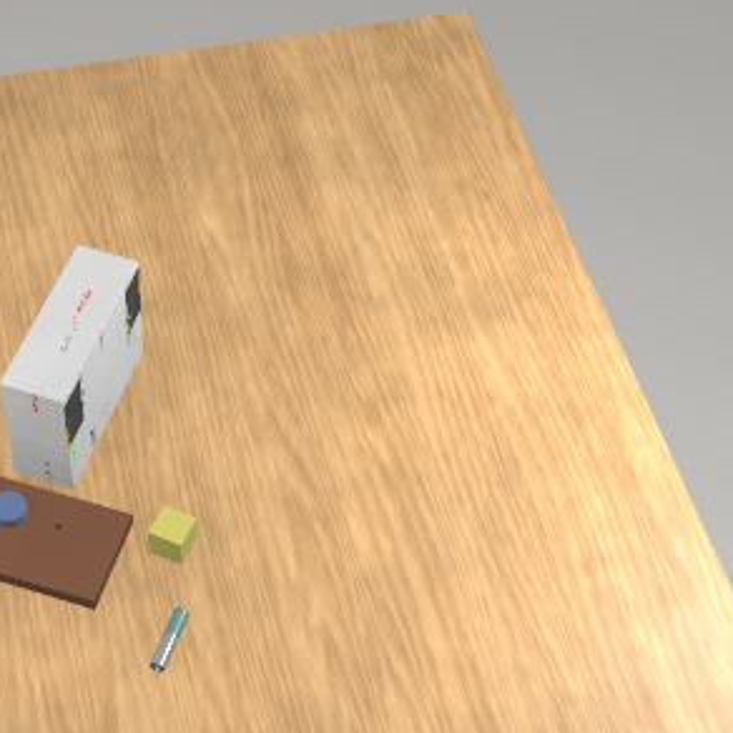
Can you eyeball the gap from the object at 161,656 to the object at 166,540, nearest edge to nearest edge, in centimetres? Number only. 3.8
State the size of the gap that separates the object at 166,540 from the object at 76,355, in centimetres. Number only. 6.9
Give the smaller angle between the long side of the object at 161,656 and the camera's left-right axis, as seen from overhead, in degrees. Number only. 73
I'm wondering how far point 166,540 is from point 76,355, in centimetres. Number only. 13.5
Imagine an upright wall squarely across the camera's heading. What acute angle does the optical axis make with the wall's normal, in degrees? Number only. 51
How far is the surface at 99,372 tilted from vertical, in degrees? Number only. 0
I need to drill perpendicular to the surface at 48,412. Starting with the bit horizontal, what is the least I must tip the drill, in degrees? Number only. 1
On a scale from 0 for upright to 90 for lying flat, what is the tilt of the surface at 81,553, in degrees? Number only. 90
